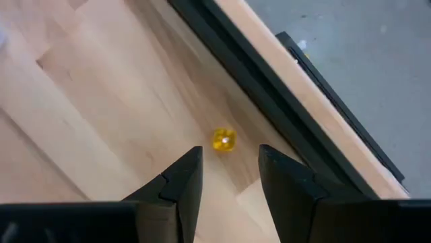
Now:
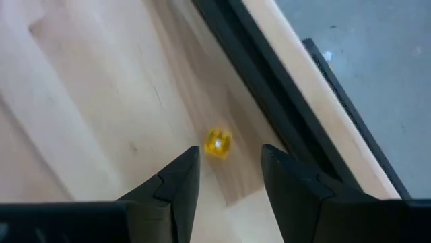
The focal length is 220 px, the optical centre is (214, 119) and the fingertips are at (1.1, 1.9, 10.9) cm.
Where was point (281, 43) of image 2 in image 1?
[264, 45]
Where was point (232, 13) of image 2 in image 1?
[217, 23]
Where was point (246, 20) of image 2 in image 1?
[229, 28]
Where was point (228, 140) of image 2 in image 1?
[233, 137]
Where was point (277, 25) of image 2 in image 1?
[256, 27]
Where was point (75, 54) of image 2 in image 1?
[83, 78]
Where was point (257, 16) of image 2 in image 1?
[237, 22]
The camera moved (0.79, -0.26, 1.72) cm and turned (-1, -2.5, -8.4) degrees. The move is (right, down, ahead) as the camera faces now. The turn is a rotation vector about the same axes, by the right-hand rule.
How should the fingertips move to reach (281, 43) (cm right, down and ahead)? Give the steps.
Match in image 1: (264, 45)
Lens distortion: small
Without the rotation = (264, 45) rotated by (1, 2.5, 8.4) degrees = (285, 49)
Disparity in y = 49 - 43 = 6 px, too small to triangulate
Depth ≈ 12.0 cm
Right of the camera = (x - centre x) × depth / focal length = (281 - 214) × 12.0 / 220 = 3.7 cm
Down from the camera = (y - centre y) × depth / focal length = (43 - 119) × 12.0 / 220 = -4.1 cm
Offset = (right, down, depth) - fingertips = (3.7, -4.1, 12.0) - (1.1, 1.9, 10.9) = (2.6, -6.0, 1.1) cm
Between the fingers? no
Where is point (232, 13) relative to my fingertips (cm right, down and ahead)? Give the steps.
Match in image 1: (217, 23)
Lens distortion: small
Without the rotation = (217, 23) rotated by (1, 2.5, 8.4) degrees = (241, 20)
Disparity in x = 241 - 232 = 9 px, too small to triangulate
Depth ≈ 11.4 cm
Right of the camera = (x - centre x) × depth / focal length = (232 - 214) × 11.4 / 220 = 0.9 cm
Down from the camera = (y - centre y) × depth / focal length = (13 - 119) × 11.4 / 220 = -5.5 cm
Offset = (right, down, depth) - fingertips = (0.9, -5.5, 11.4) - (1.1, 1.9, 10.9) = (-0.2, -7.4, 0.5) cm
Between the fingers? no
